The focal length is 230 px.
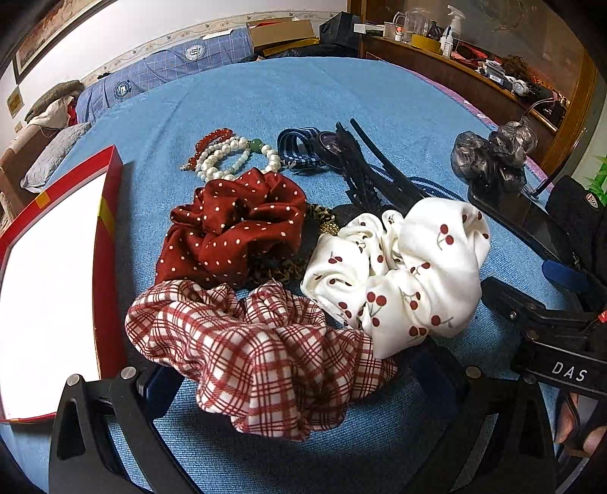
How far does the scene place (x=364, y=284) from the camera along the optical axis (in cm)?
8.9

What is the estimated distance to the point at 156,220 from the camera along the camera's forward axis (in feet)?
0.503

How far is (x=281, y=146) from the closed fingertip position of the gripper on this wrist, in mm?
139

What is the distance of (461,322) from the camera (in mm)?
72

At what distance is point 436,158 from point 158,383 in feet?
0.902

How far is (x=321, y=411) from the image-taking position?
6.8 centimetres

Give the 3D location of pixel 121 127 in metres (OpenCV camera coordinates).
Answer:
(-0.321, -0.226, 0.277)

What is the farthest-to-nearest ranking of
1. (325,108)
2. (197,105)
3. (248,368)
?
(197,105) > (325,108) > (248,368)

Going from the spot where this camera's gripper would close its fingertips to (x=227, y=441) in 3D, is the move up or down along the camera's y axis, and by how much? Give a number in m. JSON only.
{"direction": "down", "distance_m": 0.054}

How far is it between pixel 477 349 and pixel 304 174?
0.174 m

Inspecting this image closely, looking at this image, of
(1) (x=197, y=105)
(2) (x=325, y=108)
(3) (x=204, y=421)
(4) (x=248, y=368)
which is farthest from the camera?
(1) (x=197, y=105)

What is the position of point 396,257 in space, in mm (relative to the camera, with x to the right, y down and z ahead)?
(42, 1, 96)

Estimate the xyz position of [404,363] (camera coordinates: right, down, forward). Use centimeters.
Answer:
(5.0, 5.3, 9.7)

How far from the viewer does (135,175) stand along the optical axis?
18.8 cm

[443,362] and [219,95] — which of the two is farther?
[219,95]

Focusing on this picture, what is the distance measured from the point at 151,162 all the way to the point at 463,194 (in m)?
0.311

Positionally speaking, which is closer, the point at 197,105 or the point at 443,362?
the point at 443,362

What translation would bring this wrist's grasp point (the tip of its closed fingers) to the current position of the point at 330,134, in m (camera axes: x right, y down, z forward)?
(0.025, -0.136, 0.047)

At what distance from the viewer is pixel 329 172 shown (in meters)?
0.178

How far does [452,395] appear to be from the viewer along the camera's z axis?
0.056 meters

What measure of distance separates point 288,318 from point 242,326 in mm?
24

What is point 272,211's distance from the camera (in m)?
0.104

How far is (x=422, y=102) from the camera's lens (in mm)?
293

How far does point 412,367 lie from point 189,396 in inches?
4.30

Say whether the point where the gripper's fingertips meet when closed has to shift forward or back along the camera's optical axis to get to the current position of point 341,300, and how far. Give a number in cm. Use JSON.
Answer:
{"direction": "back", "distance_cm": 4.0}

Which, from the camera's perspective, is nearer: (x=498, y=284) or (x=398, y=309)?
(x=398, y=309)

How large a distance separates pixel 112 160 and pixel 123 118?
0.875 feet
